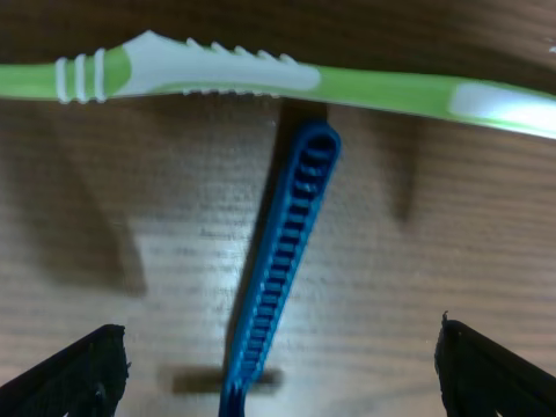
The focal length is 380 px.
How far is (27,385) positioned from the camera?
0.063 m

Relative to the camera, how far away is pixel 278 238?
9.8 centimetres

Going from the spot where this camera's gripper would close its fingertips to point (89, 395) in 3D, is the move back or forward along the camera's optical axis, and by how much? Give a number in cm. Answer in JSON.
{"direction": "back", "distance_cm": 1.7}

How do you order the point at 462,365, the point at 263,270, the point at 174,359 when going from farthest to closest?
the point at 174,359, the point at 263,270, the point at 462,365

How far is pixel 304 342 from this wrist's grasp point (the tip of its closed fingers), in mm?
39

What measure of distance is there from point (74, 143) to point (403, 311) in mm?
113

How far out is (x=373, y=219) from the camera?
0.362 feet

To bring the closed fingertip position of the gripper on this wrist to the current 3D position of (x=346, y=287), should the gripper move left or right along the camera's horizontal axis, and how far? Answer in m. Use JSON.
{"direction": "right", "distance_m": 0.024}

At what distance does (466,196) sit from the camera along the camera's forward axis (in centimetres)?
11.2

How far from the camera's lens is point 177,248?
4.09 inches

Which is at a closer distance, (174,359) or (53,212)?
(53,212)

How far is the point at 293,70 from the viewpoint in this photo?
7.8cm

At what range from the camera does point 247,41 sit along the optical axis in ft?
0.270

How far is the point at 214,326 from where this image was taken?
0.120 m

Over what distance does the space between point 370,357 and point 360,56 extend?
0.347 feet

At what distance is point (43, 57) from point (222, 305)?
0.261ft

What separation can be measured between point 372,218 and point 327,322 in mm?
41

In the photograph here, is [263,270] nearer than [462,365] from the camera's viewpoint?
No

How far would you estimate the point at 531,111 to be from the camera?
3.64 inches

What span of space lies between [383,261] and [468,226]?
0.093 ft

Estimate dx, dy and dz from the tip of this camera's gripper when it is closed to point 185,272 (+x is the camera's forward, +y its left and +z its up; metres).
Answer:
(0.013, 0.025, 0.015)

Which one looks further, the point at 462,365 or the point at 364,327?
the point at 364,327

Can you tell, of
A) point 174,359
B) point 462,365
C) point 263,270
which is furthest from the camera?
point 174,359

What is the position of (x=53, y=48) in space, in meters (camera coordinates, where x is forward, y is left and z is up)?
(0.077, 0.046, 0.033)

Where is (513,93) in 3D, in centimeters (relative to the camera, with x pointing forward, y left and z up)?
(9.0, -5.6, 2.8)

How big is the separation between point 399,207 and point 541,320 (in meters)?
0.089

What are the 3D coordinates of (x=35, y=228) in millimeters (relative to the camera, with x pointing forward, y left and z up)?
(94, 62, -5)
